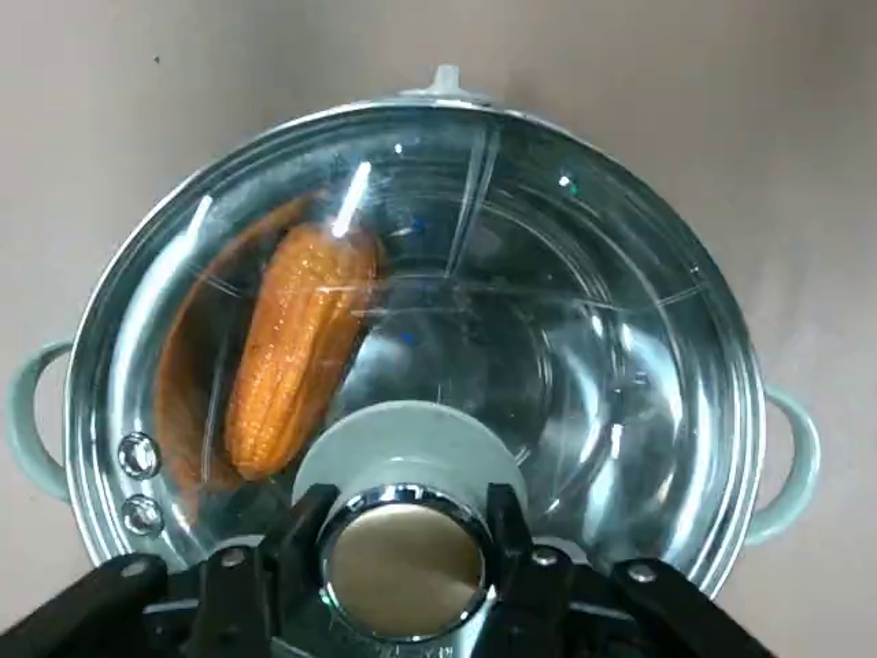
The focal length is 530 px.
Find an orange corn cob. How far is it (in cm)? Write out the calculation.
Pixel: (295, 351)
Endpoints: (243, 478), (336, 240)
Span in the image = sqrt((336 - 243)^2 + (478 - 240)^2) = 256 px
True span ≈ 11.0 cm
Distance = focal length * true span / span in the image = 530 * 11.0 / 256 = 22.8 cm
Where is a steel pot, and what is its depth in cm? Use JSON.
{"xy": [805, 457], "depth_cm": 21.7}
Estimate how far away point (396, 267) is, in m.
0.235
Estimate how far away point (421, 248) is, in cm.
23.0
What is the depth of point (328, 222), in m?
0.209
